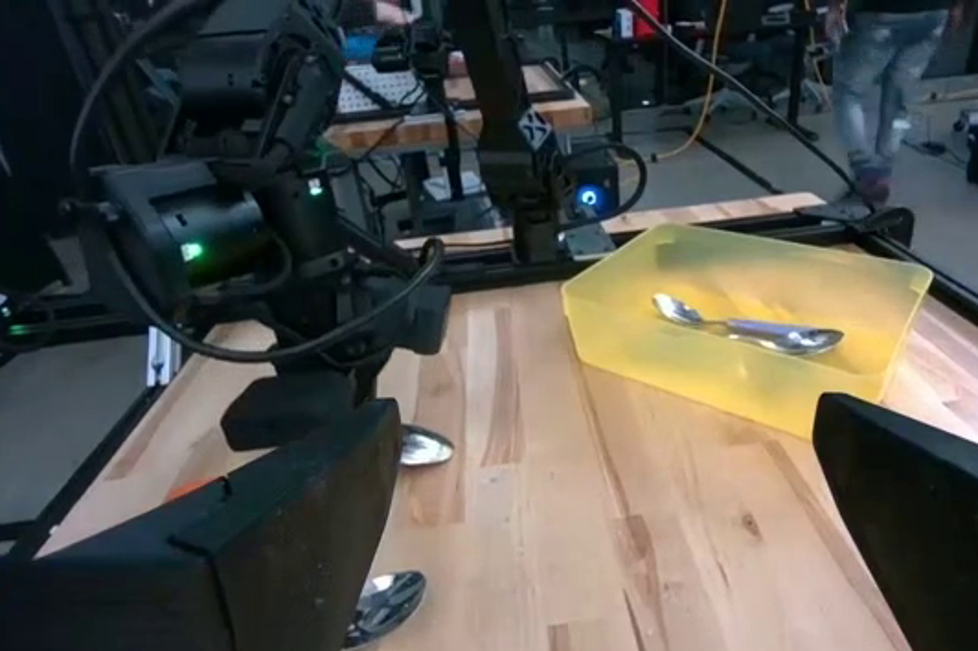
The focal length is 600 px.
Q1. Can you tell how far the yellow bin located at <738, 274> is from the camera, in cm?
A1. 59.3cm

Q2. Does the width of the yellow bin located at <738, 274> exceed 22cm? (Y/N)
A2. Y

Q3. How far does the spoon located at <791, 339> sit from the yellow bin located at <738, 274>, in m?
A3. 0.115m

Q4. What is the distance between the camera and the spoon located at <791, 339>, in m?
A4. 0.498m

